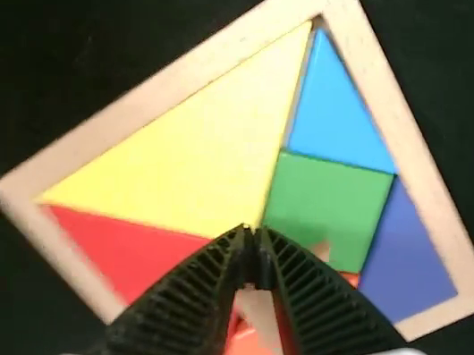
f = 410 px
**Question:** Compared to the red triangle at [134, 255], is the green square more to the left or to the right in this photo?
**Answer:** right

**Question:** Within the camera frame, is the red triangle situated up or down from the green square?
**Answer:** down

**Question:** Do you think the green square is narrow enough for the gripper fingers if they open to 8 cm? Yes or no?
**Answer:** yes

